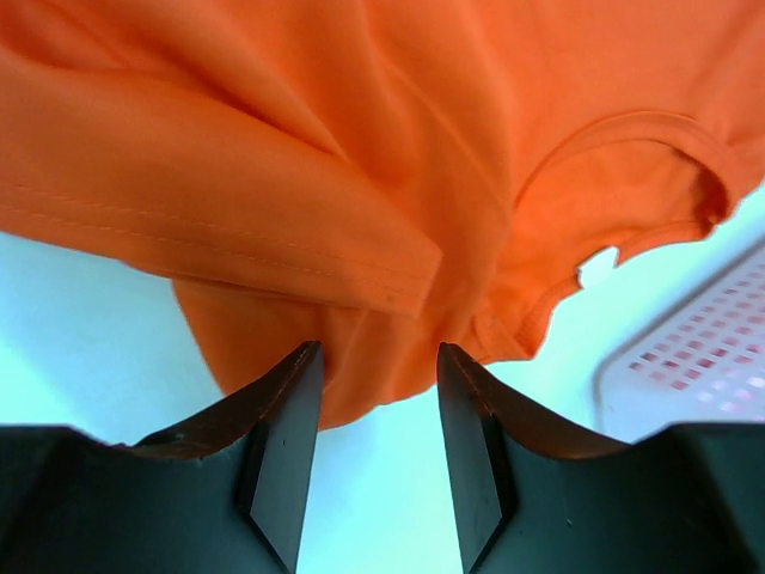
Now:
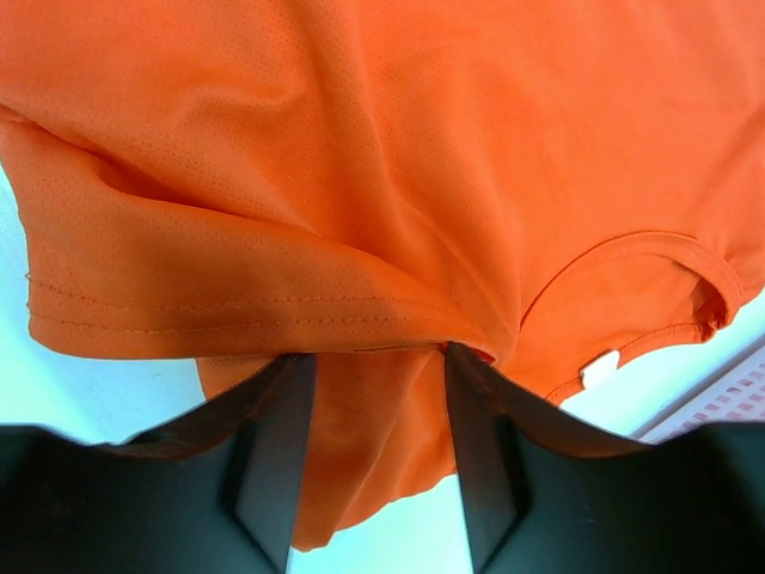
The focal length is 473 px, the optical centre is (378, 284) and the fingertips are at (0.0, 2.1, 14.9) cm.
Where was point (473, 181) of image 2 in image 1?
[461, 35]
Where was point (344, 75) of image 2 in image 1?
out of view
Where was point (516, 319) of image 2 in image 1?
[510, 203]
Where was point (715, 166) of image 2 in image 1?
[720, 36]
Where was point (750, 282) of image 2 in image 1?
[751, 171]
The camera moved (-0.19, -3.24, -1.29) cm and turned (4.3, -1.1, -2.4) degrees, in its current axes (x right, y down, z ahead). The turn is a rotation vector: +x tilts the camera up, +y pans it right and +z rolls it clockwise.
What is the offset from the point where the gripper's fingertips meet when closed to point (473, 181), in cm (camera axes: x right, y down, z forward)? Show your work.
In image 1: (461, 35)
Lens distortion: small
Without the rotation = (461, 35) rotated by (-4.3, 1.1, 2.4) degrees = (477, 82)
Parallax in y = 82 − 181 = -99 px
Pixels from centre = 82 − 284 = -202 px
Depth = (focal length × move down − pixels from centre × move ahead) ÷ parallax = (473 × (-3.24) − (-202) × (-1.29)) ÷ (-99) = (-1532.52 − 260.58) ÷ (-99) = -1793.1 ÷ (-99) = 18.1 cm
Right of the camera = (x − centre x) × depth ÷ focal length = (473 − 378) × 18.1 ÷ 473 = 3.6 cm
Down from the camera = (y − centre y) × depth ÷ focal length = (181 − 284) × 18.1 ÷ 473 = -3.9 cm
Offset = (right, down, depth) − fingertips = (3.6, -3.9, 18.1) − (0.0, 2.1, 14.9) = (3.6, -6.0, 3.2) cm
Between the fingers? no
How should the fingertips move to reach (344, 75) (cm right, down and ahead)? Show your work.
In image 1: out of view, so can't triangulate
Depth by eye ≈ 14.1 cm
Right of the camera = (x − centre x) × depth ÷ focal length = (344 − 378) × 14.1 ÷ 473 = -1.0 cm
Down from the camera = (y − centre y) × depth ÷ focal length = (75 − 284) × 14.1 ÷ 473 = -6.2 cm
Offset = (right, down, depth) − fingertips = (-1.0, -6.2, 14.1) − (0.0, 2.1, 14.9) = (-1.0, -8.3, -0.8) cm
Between the fingers? no
